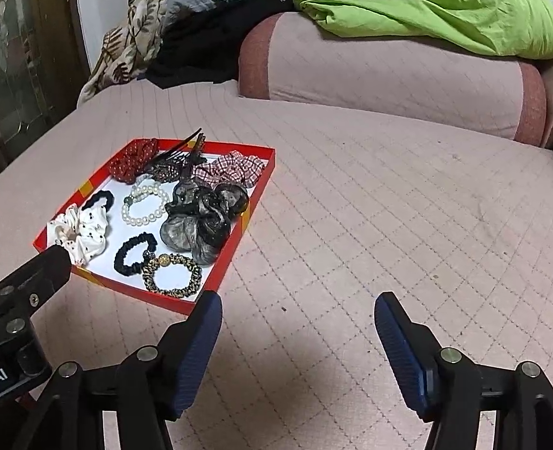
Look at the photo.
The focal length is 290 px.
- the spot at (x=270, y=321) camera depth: 25.0 cm
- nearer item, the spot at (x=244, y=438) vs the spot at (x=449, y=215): the spot at (x=244, y=438)
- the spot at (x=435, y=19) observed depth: 44.7 cm
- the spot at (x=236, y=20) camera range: 62.3 cm
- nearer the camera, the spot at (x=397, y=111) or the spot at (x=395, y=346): the spot at (x=395, y=346)
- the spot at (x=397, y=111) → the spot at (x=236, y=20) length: 47.2 cm
